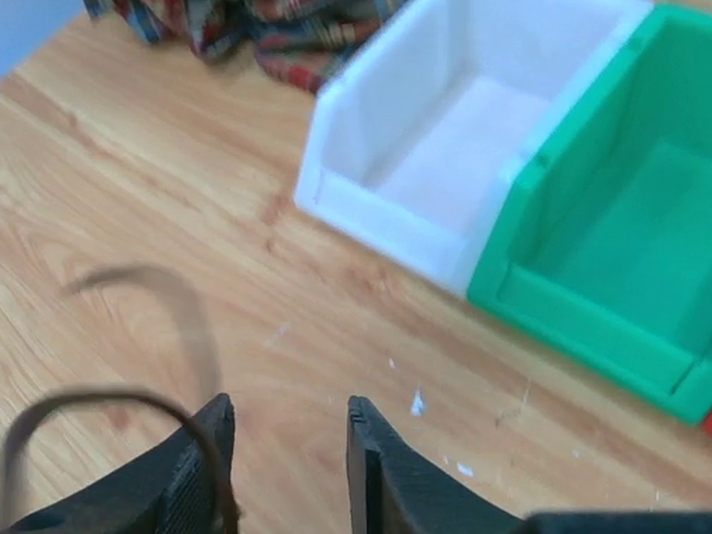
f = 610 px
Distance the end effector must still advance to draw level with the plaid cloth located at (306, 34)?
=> 37.7 centimetres
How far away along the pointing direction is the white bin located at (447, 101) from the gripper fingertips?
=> 30.9 centimetres
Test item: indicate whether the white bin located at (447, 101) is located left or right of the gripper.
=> Right
